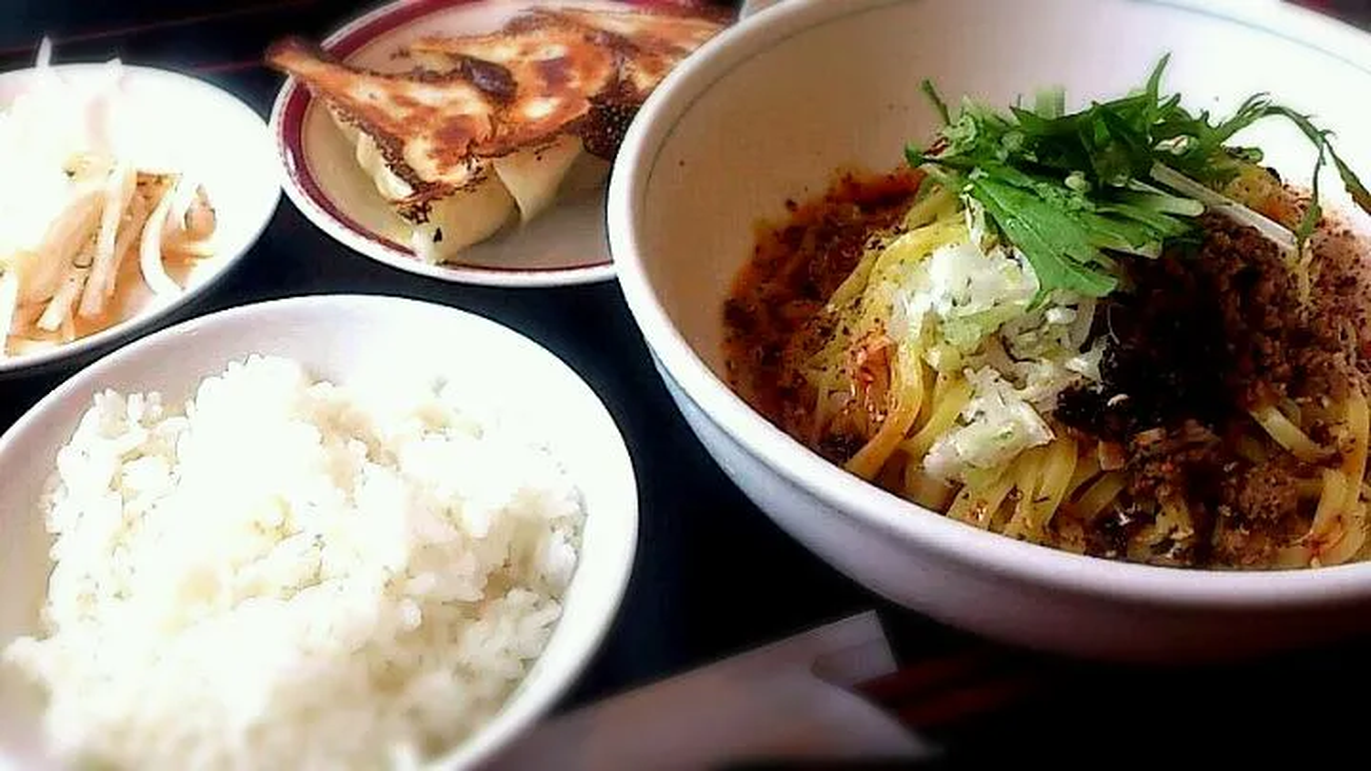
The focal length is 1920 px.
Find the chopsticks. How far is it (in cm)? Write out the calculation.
Location: (958, 688)
Edges: (857, 691), (1050, 672)
Span in the image = √((1050 - 857)² + (691 - 672)²) = 194 px
Real span ≈ 4.3 cm
Depth = focal length · real span / span in the image = 1920 · 4.3 / 194 = 42.6 cm
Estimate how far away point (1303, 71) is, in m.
0.527
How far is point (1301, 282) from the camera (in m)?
0.469
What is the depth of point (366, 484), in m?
0.437
